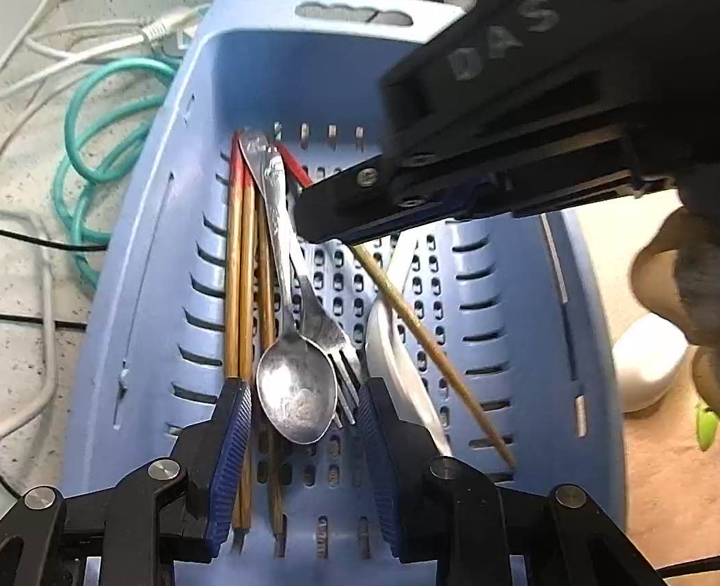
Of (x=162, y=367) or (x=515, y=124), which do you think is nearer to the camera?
(x=515, y=124)

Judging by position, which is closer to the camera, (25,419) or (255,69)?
(25,419)

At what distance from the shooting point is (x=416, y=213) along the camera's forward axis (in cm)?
12.2

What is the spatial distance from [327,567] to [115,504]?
114mm

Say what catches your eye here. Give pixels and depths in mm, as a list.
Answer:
- metal spoon (297, 387): 175 mm
- speckled counter (13, 269): 195 mm
- metal fork (313, 319): 198 mm
- white ceramic spoon (398, 367): 181 mm
- blue slotted basket (149, 264): 141 mm

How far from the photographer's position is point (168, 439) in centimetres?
15.7

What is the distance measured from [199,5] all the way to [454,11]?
0.241 meters

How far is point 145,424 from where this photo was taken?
0.136m

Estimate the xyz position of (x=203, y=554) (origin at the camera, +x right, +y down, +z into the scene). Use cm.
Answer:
(-2.8, 5.0, 6.4)

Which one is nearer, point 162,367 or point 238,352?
point 162,367

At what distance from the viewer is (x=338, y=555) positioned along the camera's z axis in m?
0.151

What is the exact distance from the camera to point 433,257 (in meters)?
0.232

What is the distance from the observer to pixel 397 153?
0.081 m

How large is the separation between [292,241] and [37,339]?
15.6 cm

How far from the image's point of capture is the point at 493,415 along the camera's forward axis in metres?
0.192

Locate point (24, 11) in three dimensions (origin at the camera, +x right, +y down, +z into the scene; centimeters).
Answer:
(-29.4, -25.8, 22.3)

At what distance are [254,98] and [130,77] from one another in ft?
0.505

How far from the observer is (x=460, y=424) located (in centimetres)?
19.2
